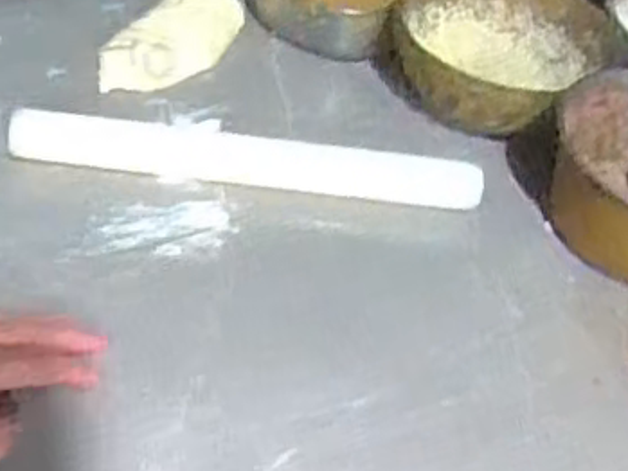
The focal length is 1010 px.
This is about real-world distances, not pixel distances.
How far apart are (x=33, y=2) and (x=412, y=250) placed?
1.149 ft

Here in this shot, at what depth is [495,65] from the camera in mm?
726

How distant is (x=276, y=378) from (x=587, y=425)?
16.4cm

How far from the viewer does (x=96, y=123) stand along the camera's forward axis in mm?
619

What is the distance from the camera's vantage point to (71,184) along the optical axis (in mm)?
605

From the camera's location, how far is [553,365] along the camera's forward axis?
55.8cm

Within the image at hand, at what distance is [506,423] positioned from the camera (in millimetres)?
521

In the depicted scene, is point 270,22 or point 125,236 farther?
point 270,22

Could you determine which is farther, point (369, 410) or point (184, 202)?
point (184, 202)

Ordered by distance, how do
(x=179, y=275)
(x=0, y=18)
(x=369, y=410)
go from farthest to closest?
(x=0, y=18) > (x=179, y=275) > (x=369, y=410)

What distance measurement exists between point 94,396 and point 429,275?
0.211 meters

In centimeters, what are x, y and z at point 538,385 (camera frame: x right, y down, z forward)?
(12.0, 8.0, 54.4)

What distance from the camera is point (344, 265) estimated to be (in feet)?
1.944

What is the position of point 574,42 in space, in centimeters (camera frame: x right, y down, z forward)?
(18.6, -13.8, 72.0)

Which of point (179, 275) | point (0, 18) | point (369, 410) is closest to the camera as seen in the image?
point (369, 410)

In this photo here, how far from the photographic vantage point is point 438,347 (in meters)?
0.557

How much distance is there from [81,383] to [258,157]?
0.198m

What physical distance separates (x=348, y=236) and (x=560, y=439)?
0.577 ft

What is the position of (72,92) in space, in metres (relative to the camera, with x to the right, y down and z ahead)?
(-0.163, -0.097, 0.677)

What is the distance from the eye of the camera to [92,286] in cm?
56.0

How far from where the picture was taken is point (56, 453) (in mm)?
465

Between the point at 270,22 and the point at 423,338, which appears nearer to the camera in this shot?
the point at 423,338

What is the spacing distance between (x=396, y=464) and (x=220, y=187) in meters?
0.213
